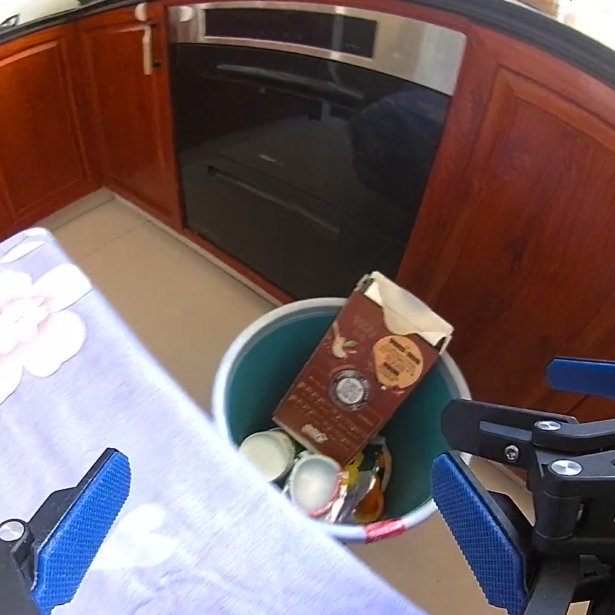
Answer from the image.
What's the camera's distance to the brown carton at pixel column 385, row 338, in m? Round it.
approx. 0.34 m
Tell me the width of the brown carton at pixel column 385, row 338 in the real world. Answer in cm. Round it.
approx. 10 cm
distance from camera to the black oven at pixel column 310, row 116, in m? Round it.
approx. 0.49 m
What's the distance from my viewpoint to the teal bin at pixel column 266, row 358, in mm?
approx. 377 mm
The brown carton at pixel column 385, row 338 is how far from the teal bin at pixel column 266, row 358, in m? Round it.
approx. 0.12 m
